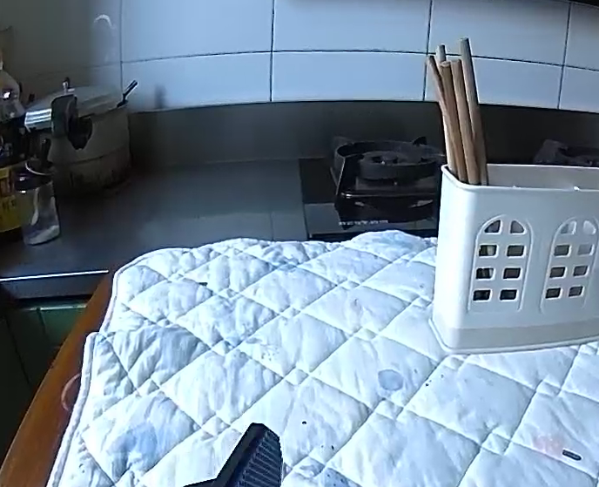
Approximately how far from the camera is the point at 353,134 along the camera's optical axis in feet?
3.701

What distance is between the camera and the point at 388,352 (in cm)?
42.5

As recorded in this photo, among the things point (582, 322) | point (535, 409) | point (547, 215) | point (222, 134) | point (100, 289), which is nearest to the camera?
point (535, 409)

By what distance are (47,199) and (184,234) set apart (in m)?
0.241

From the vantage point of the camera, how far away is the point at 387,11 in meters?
1.055

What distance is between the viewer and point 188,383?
40.6 centimetres

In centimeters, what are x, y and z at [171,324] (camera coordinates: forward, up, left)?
(49.0, -7.2, 12.1)

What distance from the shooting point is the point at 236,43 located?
107.4cm

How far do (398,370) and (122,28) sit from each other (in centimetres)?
97.3

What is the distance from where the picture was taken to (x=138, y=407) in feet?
1.245

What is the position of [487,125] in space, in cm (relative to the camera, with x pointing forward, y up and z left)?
(112.3, 27.0, -40.7)

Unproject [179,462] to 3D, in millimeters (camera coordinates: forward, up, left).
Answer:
(327, -138, 85)

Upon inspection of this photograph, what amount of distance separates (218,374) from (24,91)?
0.989 meters

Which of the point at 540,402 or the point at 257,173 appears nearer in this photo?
the point at 540,402

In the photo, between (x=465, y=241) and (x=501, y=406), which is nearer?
(x=501, y=406)

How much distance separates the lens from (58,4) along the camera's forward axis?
3.330 ft

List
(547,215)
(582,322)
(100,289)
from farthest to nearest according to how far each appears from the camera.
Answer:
(100,289)
(582,322)
(547,215)

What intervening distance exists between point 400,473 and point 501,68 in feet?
3.390

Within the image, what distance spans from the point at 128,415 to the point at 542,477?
0.951ft

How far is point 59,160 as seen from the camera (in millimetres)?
905

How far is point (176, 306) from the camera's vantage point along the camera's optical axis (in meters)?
0.519

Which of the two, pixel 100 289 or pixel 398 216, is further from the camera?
pixel 398 216

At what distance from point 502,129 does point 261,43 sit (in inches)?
22.14
